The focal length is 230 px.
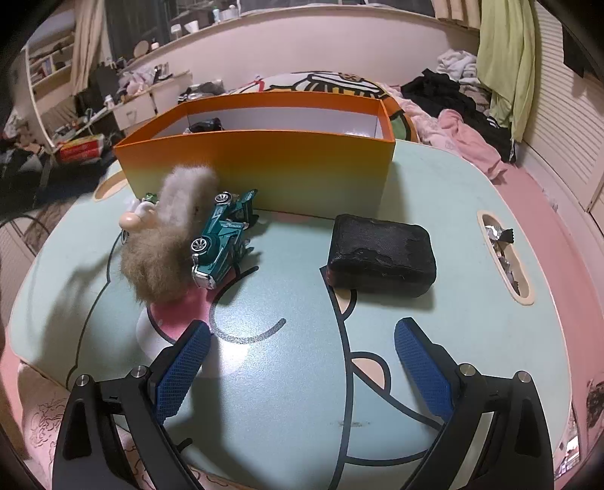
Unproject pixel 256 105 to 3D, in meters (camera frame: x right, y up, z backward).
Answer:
(-0.050, 0.166, -0.215)

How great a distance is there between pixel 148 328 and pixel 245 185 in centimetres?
11.9

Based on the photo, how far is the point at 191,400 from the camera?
0.093 metres

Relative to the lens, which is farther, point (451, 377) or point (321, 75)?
point (321, 75)

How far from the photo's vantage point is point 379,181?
0.434ft

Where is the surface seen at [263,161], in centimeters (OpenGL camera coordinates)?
(-2.4, 6.0, -13.9)

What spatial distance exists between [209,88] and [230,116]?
137.0 cm

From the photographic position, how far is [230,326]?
4.76 inches

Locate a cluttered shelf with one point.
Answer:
(51, 78)

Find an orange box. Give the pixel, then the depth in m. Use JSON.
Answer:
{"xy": [256, 169], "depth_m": 0.145}

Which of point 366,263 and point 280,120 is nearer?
point 366,263

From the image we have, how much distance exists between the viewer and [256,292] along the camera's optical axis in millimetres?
135

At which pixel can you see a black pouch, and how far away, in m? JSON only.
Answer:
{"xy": [381, 254], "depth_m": 0.115}

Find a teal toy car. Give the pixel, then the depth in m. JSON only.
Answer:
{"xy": [219, 241], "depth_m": 0.126}

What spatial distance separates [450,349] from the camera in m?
0.105

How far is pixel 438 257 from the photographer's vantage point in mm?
147

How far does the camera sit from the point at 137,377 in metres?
0.060

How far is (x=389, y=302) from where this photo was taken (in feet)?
0.418

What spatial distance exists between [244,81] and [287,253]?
1.521m

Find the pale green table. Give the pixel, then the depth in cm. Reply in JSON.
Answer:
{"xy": [286, 377], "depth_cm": 10.3}

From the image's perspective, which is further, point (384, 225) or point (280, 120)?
point (280, 120)

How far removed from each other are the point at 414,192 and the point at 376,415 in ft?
0.615

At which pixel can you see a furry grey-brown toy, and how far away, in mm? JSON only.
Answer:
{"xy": [165, 245], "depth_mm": 116}
